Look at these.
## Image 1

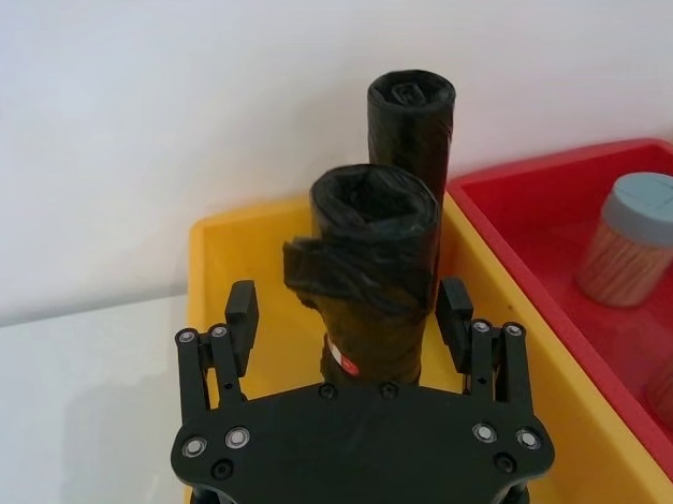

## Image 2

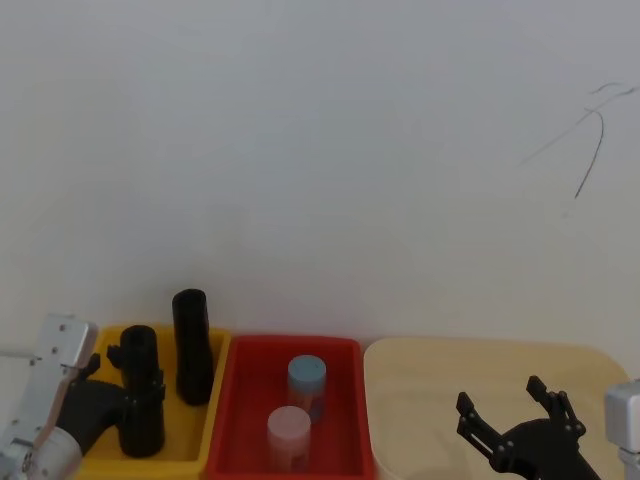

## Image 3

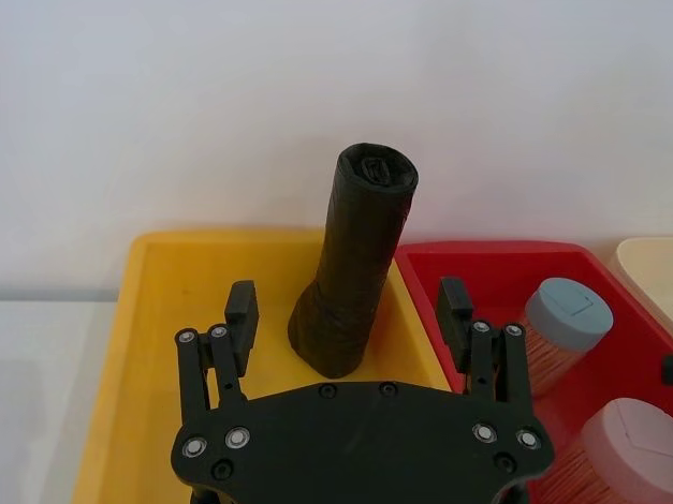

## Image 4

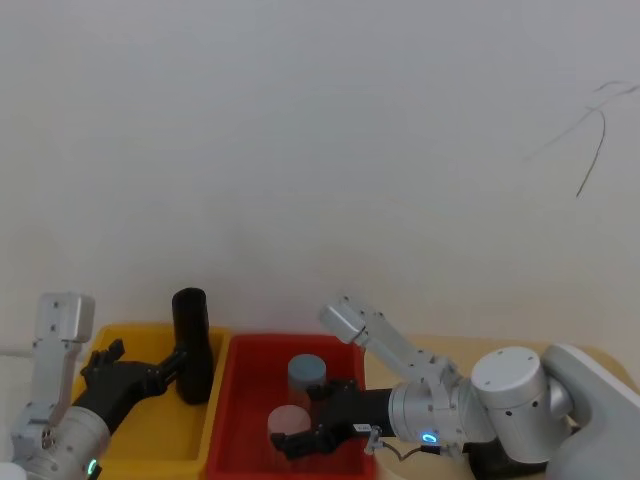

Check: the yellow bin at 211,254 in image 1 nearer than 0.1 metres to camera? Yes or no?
No.
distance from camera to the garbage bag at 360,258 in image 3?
~0.244 metres.
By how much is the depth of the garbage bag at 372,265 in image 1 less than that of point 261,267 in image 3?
0.207 metres.
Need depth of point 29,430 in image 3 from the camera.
~0.264 metres.
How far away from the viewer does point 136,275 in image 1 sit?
~0.371 metres.
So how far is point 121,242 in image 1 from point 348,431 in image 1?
~0.304 metres.
